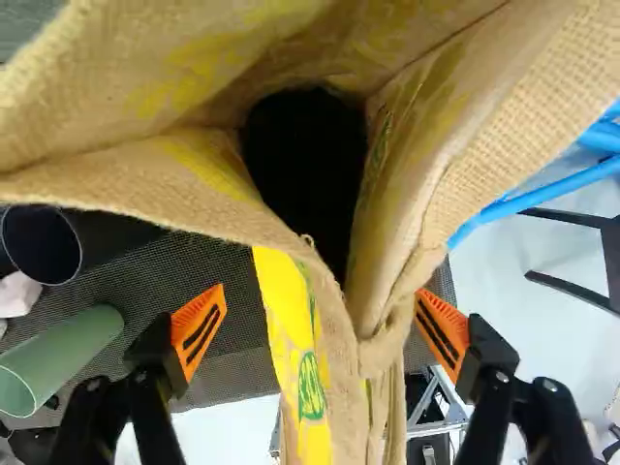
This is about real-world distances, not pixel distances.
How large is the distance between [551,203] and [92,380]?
146.3 centimetres

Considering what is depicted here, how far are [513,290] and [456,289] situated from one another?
0.28 m

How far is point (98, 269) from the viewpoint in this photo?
0.40 metres

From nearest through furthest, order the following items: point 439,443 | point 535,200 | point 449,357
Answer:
point 449,357 < point 439,443 < point 535,200

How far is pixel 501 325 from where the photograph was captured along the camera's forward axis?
3.780ft

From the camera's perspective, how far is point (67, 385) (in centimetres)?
47.4

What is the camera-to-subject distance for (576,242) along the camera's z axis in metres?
1.04

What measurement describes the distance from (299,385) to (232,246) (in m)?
0.23

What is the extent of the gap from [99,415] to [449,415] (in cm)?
79.7

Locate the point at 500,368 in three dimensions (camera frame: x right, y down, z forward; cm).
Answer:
(8.9, 6.2, 11.1)

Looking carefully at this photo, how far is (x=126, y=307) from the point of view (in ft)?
1.38

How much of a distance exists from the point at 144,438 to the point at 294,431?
252mm

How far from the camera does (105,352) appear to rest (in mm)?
450

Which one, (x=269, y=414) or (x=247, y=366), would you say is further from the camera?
(x=269, y=414)

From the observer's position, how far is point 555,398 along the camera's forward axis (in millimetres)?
92

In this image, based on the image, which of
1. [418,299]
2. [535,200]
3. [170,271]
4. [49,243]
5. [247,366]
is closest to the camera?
[418,299]

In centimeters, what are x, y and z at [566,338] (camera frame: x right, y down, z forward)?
(129.5, 50.7, 116.9)

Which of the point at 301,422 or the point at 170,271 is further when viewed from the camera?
the point at 170,271

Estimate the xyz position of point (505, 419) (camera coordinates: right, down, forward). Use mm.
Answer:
(73, 69, 87)

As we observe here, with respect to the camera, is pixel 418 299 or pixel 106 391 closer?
pixel 106 391

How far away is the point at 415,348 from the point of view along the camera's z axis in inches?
17.06

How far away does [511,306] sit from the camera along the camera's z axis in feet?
3.70

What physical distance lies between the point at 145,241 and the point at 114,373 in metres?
0.34
